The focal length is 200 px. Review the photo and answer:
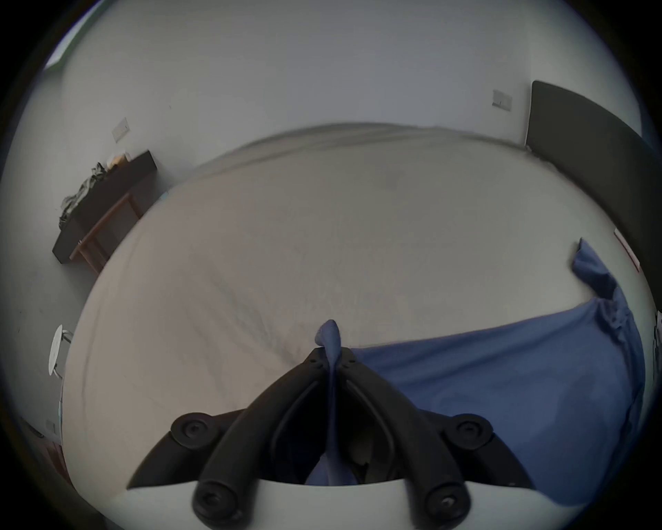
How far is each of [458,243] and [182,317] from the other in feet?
1.151

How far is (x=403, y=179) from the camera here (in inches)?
13.05

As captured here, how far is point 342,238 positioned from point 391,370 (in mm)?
159

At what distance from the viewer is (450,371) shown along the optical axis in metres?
0.124

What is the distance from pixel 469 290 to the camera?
0.550 ft

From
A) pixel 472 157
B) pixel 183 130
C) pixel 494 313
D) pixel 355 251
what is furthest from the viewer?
pixel 183 130

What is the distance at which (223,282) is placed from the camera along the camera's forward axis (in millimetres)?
215

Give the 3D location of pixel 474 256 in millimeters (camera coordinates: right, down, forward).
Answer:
(172, -12, 195)

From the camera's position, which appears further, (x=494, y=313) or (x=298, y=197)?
(x=298, y=197)

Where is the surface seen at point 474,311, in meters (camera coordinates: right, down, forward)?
(0.136, 0.043, 0.152)

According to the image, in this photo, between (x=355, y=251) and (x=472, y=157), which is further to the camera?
(x=472, y=157)

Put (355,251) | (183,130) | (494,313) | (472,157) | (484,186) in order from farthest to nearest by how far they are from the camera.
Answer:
(183,130), (472,157), (484,186), (355,251), (494,313)

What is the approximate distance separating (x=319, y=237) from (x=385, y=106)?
867 millimetres

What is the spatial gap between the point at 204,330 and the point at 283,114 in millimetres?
923

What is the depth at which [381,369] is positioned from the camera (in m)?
0.134

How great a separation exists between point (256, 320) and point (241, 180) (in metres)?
0.413

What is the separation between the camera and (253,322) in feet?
0.576

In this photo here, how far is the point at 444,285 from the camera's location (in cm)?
17.6

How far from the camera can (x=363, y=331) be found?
0.522 feet

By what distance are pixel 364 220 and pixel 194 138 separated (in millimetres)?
1052

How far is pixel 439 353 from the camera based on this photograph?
13.4cm

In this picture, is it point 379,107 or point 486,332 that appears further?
point 379,107

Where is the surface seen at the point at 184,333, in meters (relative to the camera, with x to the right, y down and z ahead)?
(-0.164, 0.075, 0.171)
